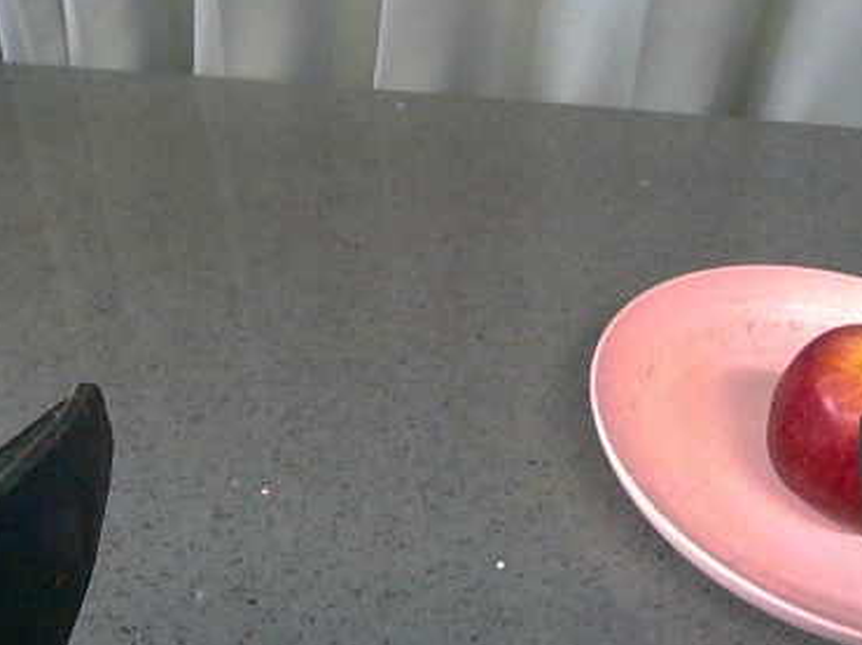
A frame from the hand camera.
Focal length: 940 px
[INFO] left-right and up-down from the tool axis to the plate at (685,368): right by 140 mm / down by 226 mm
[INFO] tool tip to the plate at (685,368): 395 mm
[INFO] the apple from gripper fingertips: 322 mm
